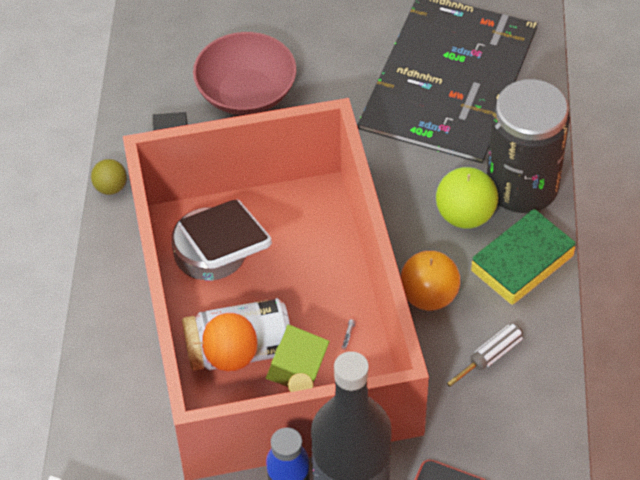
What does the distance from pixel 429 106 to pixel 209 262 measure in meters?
0.416

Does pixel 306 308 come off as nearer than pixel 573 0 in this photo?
Yes

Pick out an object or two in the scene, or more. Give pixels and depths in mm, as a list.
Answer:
- bottle (351, 428): 1558 mm
- screwdriver (492, 350): 1846 mm

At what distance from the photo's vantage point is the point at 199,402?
6.017ft

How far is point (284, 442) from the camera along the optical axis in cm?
166.1

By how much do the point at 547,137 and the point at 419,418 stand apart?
347 millimetres

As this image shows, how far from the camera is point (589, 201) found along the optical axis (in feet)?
9.024

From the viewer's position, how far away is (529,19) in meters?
2.160

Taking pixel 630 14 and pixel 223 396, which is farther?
pixel 630 14

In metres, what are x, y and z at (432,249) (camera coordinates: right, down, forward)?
(0.130, 0.011, 1.951)

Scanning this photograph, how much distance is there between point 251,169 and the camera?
197.8cm

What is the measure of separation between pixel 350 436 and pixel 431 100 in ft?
2.061

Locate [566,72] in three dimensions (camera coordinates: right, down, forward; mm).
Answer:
(307, -209, 2106)

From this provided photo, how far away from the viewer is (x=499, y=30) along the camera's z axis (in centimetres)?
213.7

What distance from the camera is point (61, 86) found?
9.565 ft

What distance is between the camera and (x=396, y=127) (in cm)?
204.7

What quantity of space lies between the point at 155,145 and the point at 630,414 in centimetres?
96.2

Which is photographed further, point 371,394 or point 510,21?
point 510,21
